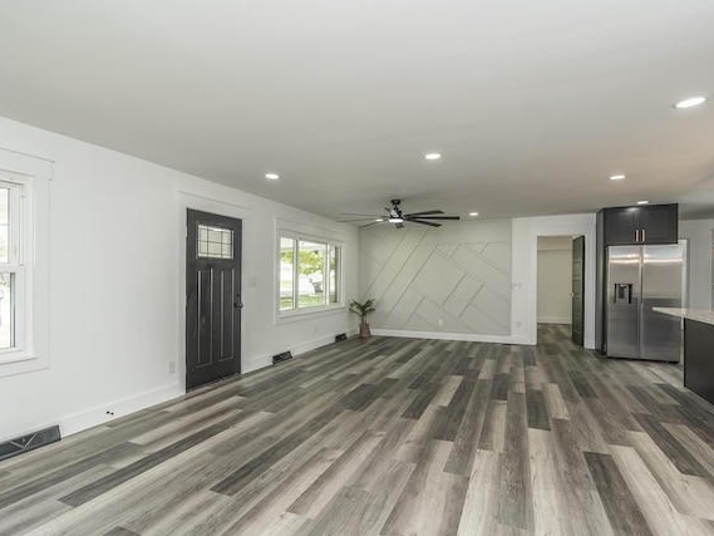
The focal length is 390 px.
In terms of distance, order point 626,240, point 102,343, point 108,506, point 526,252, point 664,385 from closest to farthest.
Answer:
point 108,506, point 102,343, point 664,385, point 626,240, point 526,252

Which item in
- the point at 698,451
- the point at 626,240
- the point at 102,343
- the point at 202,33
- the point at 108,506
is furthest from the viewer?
the point at 626,240

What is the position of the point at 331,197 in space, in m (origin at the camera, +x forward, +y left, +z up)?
(5.56, 0.35, 1.00)

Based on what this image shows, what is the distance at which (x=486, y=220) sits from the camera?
7.73m

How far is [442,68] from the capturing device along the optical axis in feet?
6.83

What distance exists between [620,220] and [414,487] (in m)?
5.80

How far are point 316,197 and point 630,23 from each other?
4282mm

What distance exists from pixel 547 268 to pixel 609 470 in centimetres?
849

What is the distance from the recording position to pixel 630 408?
3839mm

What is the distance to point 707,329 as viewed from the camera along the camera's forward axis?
4.12m

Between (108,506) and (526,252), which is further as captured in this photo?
(526,252)

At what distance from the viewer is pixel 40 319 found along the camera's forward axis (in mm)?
3114

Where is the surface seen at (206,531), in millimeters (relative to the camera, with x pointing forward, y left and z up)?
(2040, 777, -1363)

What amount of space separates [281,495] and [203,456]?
840mm

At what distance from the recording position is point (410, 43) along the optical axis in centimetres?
186

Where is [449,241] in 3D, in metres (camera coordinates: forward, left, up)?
(8.05, -1.93, 0.55)

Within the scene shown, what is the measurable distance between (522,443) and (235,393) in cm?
297

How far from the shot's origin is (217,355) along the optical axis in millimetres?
4810

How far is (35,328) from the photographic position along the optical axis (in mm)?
3083

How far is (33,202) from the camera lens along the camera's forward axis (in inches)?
121

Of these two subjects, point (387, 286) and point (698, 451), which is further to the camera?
point (387, 286)

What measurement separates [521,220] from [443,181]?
3.51 m

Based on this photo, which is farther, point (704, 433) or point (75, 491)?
point (704, 433)
